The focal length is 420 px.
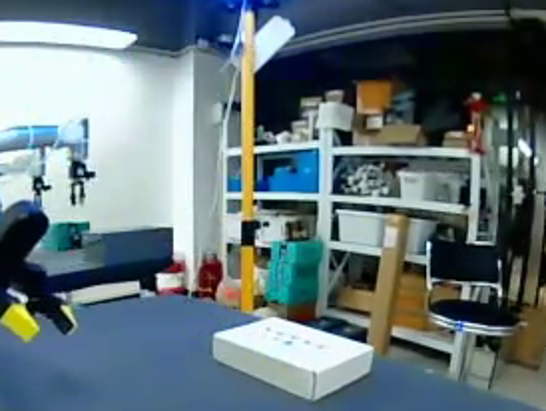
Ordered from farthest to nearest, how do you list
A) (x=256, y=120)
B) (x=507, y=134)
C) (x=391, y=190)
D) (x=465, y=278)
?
(x=256, y=120), (x=391, y=190), (x=507, y=134), (x=465, y=278)

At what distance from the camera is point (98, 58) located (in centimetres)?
337.3

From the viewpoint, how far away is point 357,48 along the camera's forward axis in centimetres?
364.0

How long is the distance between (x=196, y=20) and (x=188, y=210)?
180.7 centimetres

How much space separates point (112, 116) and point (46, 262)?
2.131m

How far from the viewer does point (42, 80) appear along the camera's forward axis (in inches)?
118.69

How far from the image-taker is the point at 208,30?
12.277ft

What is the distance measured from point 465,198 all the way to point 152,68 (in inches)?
115.02

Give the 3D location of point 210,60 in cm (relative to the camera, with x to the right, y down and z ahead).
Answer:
(-56.7, -143.8, 387.9)

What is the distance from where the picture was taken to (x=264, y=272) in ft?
11.118

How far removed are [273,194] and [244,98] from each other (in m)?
2.206

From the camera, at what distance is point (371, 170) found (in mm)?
2970

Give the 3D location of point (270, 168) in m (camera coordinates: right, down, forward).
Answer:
(-0.024, -0.340, 3.822)

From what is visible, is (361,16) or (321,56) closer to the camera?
(361,16)

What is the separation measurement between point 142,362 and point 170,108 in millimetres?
3617

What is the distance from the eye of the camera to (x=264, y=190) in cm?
367.4

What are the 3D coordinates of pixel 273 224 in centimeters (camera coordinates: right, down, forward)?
(0.8, 14.6, 321.2)

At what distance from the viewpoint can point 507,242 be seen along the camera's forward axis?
238.2cm

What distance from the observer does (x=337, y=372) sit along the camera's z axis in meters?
0.521

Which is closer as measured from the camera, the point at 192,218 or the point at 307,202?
the point at 307,202

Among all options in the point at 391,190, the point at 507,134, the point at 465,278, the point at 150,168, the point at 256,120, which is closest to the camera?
the point at 465,278

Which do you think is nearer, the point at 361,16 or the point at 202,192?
the point at 361,16

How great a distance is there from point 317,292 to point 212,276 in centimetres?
118.0
